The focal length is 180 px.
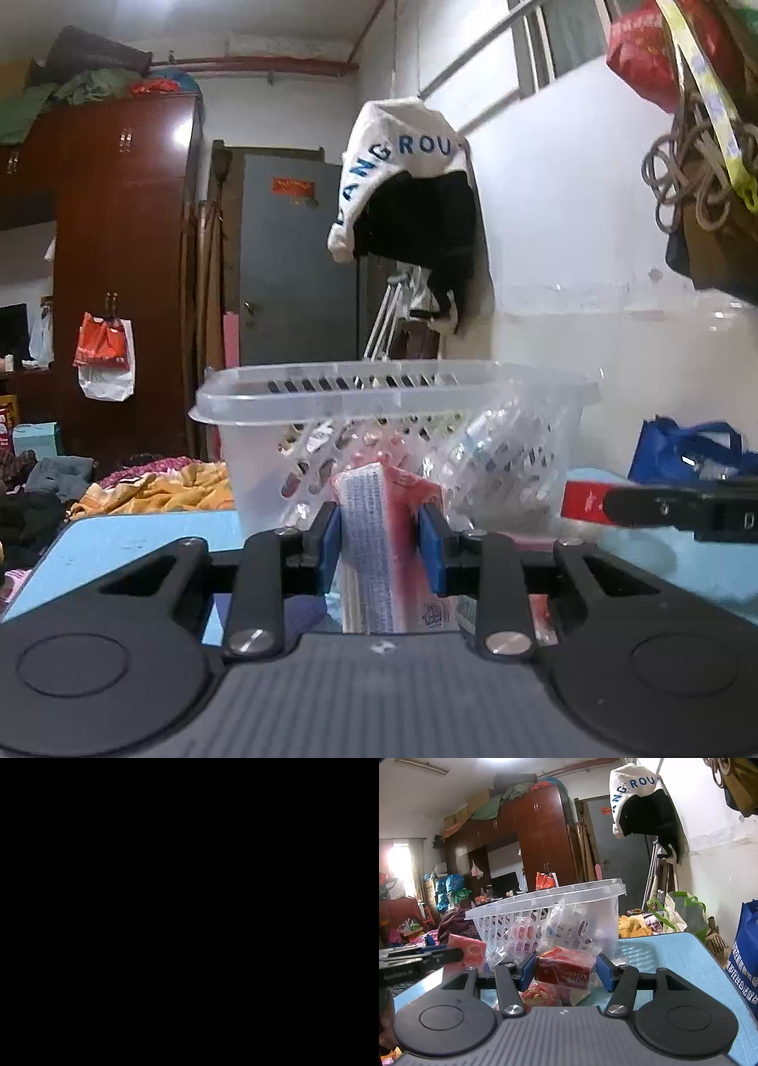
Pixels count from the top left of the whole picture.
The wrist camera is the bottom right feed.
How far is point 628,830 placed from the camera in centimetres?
108.5

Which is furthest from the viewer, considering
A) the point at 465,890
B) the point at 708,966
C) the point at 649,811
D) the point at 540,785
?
the point at 465,890

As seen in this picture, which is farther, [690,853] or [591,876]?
[591,876]

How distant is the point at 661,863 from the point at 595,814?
143.2 cm

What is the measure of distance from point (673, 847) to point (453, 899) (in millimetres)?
3311

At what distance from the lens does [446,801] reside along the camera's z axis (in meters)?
2.435

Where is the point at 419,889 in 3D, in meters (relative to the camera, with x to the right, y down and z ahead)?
(-3.051, -0.549, 2.671)

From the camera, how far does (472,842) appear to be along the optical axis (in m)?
2.719

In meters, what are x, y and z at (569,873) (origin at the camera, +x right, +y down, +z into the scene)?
(0.029, -0.597, 2.400)

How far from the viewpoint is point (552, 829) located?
229.0cm

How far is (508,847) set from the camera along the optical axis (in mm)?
3009

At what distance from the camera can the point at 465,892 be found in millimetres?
2837

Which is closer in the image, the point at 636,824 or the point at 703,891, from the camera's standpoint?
the point at 703,891

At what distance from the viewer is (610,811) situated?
226.5cm

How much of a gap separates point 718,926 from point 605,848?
2.104m

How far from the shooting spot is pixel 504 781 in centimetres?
225.2

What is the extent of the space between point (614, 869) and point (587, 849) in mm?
515

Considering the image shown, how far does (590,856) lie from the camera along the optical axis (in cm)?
261.4

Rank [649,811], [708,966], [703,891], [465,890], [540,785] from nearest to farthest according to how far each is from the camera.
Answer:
[708,966], [703,891], [649,811], [540,785], [465,890]

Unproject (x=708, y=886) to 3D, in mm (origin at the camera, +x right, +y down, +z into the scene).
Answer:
(777, -163, 732)

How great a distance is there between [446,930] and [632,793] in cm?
176.8

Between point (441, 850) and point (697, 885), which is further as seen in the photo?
point (441, 850)

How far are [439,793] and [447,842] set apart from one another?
111.2 cm
